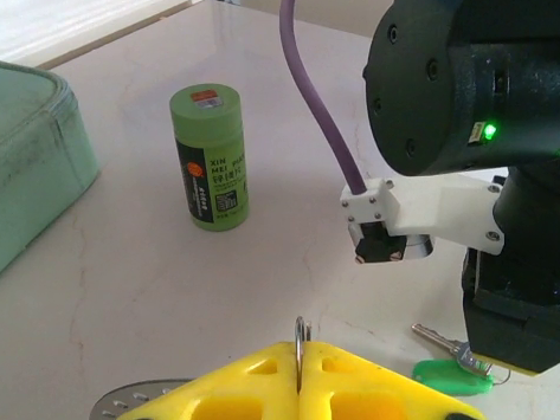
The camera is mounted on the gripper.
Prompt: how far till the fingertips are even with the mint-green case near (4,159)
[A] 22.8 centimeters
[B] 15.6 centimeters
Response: [A]

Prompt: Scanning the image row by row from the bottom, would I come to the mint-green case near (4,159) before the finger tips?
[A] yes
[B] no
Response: [B]

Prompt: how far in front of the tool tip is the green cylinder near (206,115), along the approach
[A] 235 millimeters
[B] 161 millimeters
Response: [A]

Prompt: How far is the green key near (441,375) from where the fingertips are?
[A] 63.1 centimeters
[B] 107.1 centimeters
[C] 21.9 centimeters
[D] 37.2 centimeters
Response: [C]

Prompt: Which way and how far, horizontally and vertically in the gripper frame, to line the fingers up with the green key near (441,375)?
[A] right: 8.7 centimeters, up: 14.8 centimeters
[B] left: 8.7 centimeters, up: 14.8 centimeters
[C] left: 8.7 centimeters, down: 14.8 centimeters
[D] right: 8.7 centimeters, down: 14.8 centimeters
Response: [D]

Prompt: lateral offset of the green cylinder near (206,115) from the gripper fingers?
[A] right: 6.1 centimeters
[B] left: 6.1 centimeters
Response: [B]

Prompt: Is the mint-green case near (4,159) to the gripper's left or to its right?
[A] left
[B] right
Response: [A]

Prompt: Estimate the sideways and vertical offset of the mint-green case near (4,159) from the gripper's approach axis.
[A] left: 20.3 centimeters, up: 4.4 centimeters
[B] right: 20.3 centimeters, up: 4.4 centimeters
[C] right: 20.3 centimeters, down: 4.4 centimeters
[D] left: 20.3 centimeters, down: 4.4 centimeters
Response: [D]

